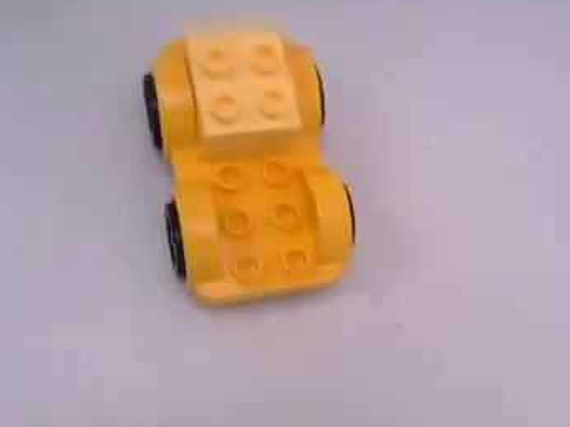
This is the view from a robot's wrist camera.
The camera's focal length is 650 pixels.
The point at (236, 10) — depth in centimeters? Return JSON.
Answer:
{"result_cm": 27.0}
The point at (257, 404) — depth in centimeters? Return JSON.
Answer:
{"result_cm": 21.6}
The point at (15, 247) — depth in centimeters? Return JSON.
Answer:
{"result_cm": 22.4}
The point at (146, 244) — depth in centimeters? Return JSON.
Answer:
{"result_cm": 23.1}
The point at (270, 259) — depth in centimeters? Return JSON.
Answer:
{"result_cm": 21.4}
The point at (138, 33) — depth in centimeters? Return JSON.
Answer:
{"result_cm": 26.0}
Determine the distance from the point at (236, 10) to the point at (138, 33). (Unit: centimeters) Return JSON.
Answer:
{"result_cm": 4.0}
